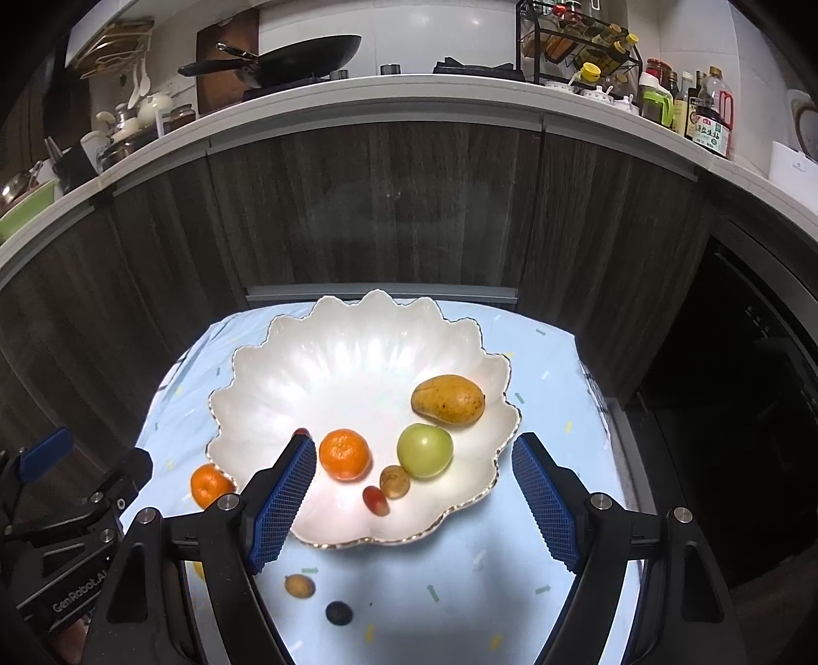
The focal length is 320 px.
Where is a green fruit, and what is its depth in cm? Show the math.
Position in the image: (424, 446)
Edge pixels: (397, 445), (451, 458)
Size in pixels = √((451 − 397)² + (458 − 445)²) = 56 px
True size ≈ 4.7 cm
Distance from the camera = focal length × true size ÷ size in pixels = 320 × 4.7 ÷ 56 = 26.9 cm
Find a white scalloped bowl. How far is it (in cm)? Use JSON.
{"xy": [342, 366], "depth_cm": 36.6}
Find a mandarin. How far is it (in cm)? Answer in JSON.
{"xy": [345, 456], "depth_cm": 25.2}
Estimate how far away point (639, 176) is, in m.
0.393
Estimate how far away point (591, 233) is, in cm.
49.0
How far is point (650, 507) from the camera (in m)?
0.577
